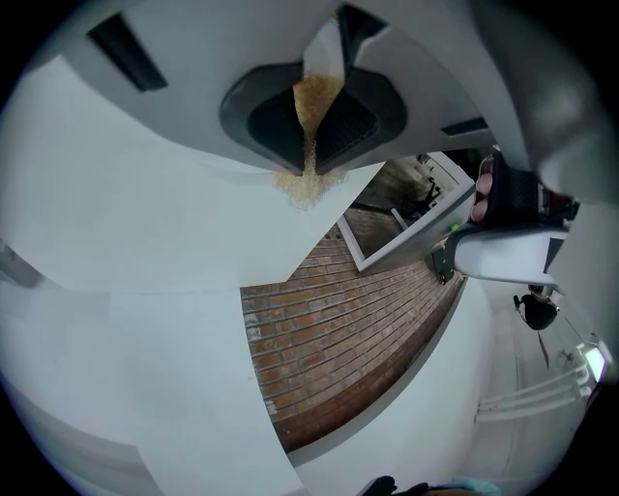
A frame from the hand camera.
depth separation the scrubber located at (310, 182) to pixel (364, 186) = 7.8 centimeters
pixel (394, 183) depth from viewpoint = 128.8 centimeters
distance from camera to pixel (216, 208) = 15.3 centimeters
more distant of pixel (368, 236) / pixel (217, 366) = pixel (368, 236)
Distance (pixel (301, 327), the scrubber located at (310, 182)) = 63.2 centimeters
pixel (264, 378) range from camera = 42.5 centimeters
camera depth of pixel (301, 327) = 59.4 centimeters
